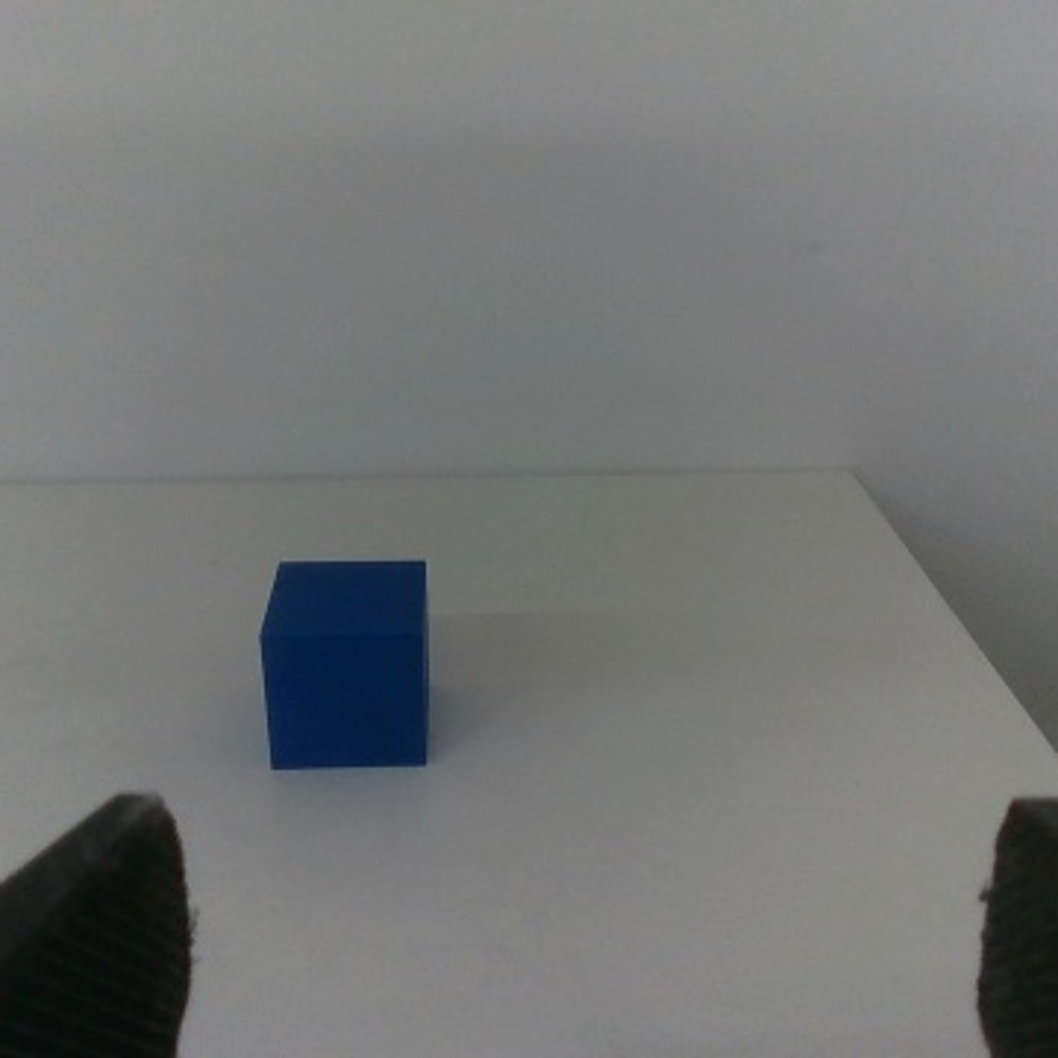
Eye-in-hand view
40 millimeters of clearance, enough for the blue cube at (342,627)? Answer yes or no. no
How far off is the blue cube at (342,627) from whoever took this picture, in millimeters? It's about 407 millimeters away.
